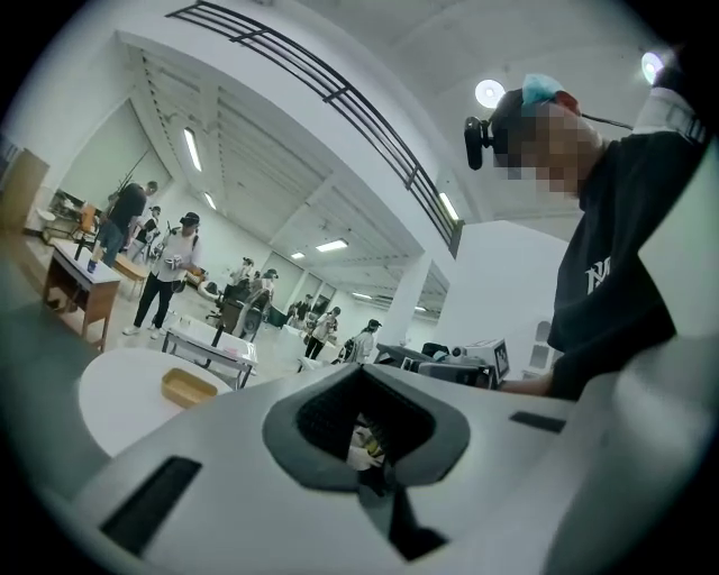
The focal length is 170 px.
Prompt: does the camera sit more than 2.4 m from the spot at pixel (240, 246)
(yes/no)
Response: yes

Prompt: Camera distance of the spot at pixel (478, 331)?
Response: 2.01 m

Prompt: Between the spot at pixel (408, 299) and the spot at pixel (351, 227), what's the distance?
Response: 1.66 m

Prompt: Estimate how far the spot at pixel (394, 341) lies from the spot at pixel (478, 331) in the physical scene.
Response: 1.20 m

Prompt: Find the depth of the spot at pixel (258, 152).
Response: 1.82 m

